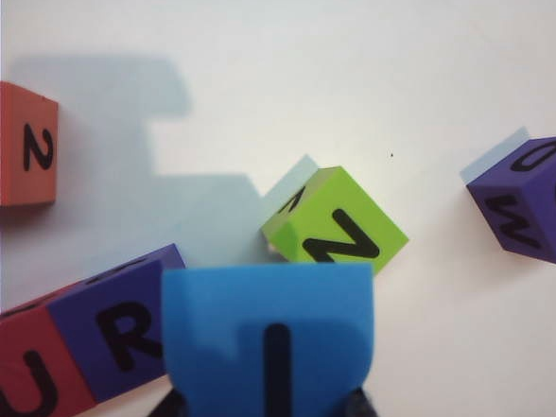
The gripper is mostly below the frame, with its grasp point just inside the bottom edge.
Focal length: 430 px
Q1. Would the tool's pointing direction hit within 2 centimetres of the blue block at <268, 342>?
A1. yes

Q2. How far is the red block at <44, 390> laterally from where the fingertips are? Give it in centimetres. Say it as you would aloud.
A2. left by eleven centimetres

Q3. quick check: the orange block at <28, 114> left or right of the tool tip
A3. left

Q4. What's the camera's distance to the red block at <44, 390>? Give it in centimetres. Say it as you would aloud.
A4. nineteen centimetres

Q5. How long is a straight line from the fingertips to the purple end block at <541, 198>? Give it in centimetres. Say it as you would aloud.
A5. nineteen centimetres

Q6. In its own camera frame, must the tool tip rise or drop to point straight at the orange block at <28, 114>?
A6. up

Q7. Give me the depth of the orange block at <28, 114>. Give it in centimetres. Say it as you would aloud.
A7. nineteen centimetres

